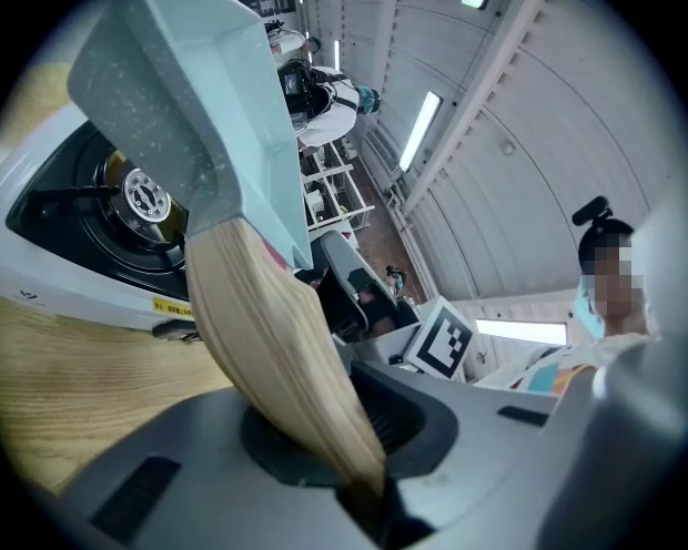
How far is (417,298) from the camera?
10.237ft

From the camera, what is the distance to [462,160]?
1570mm

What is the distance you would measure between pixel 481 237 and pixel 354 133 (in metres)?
4.11

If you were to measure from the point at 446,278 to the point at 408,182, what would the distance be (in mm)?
1938

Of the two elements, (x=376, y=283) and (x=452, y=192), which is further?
(x=452, y=192)

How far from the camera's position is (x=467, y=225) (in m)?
1.94

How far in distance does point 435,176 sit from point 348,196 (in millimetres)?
1661

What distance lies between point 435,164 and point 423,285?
6.498 ft

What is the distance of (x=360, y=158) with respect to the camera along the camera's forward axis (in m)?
3.58

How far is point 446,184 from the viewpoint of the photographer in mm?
2007

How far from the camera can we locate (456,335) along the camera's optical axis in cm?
13.1

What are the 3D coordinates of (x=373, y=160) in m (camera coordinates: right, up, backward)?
(0.619, 2.461, -3.148)

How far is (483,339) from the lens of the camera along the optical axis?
2204 millimetres

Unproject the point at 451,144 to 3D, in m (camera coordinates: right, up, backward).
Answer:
(1.270, 1.571, -1.495)

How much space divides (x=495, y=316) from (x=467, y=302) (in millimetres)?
468

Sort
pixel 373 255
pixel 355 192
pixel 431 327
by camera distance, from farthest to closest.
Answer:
1. pixel 373 255
2. pixel 355 192
3. pixel 431 327

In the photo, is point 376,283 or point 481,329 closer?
point 376,283

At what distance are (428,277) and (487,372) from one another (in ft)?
6.88

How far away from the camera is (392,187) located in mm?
3025

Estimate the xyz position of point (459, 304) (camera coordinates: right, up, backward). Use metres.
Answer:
(1.868, -0.471, -2.355)

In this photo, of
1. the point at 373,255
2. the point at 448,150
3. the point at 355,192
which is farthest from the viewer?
the point at 373,255

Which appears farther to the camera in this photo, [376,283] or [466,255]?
[466,255]

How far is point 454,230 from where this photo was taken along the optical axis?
7.268 ft
